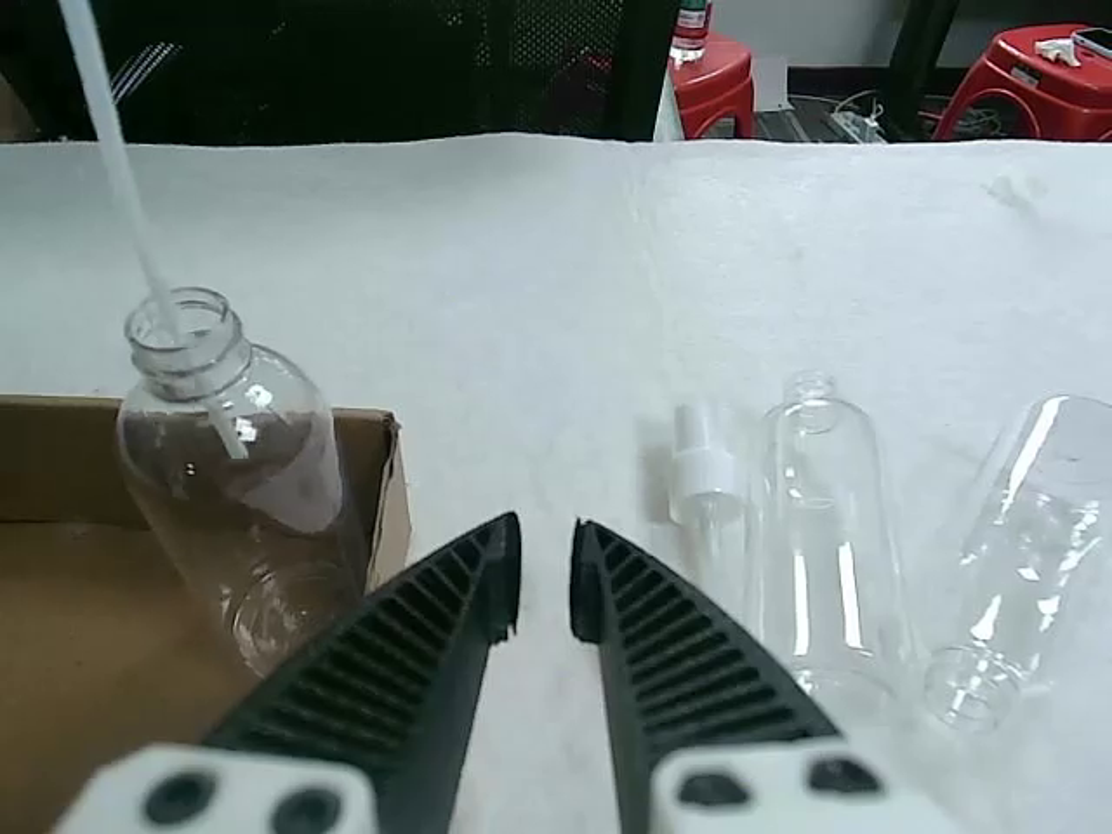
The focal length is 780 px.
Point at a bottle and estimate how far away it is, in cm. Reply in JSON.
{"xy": [256, 525], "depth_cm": 15.5}
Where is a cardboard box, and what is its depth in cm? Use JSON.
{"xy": [113, 664], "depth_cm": 21.2}
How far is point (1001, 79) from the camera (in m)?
1.486
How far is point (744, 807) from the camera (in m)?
0.069
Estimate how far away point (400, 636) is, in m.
0.102
